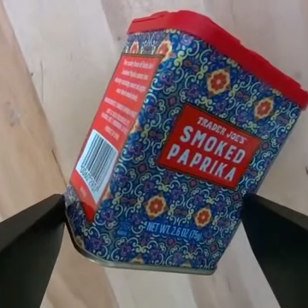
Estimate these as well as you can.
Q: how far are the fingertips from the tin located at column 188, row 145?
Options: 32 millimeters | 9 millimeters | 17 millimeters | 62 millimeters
32 millimeters
